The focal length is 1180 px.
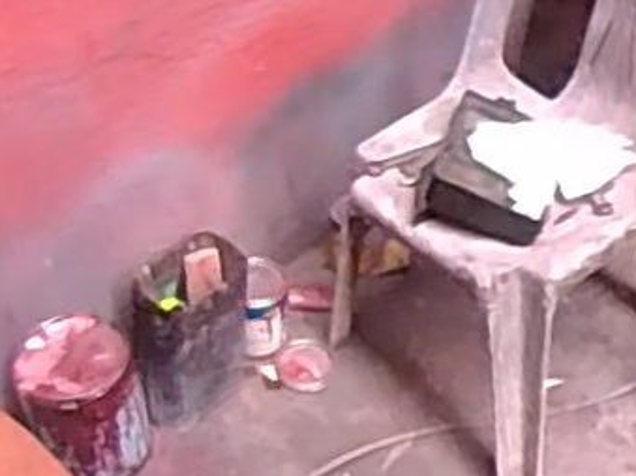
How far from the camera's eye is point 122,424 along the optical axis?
1.678 metres

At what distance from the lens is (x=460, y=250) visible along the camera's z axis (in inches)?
61.50

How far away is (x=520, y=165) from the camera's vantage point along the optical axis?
166.1 centimetres

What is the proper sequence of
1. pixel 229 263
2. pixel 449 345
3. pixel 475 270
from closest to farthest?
pixel 475 270, pixel 229 263, pixel 449 345

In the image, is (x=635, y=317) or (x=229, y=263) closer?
(x=229, y=263)

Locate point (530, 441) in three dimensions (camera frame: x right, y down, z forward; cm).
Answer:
(31.6, 30.4, 175.9)

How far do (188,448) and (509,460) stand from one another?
19.03 inches

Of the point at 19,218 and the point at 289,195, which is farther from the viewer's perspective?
the point at 289,195

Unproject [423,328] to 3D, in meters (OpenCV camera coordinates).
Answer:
(0.177, 0.153, 1.985)

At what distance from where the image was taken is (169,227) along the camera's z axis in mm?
1764

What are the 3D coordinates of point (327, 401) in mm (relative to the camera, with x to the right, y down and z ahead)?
(15, 263, 1897)

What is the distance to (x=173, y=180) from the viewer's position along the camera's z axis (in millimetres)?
1728

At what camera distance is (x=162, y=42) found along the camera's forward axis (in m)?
1.586

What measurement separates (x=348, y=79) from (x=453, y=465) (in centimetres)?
63.9

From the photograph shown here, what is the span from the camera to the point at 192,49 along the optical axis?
1.637 metres

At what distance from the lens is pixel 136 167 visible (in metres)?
1.663

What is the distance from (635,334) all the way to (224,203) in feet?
2.362

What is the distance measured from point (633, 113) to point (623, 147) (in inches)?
3.03

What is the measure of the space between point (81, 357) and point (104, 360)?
31 mm

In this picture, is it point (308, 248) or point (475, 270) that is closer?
point (475, 270)

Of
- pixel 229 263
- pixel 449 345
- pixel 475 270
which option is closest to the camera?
pixel 475 270

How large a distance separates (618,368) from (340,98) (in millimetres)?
640

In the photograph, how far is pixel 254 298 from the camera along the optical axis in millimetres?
1877
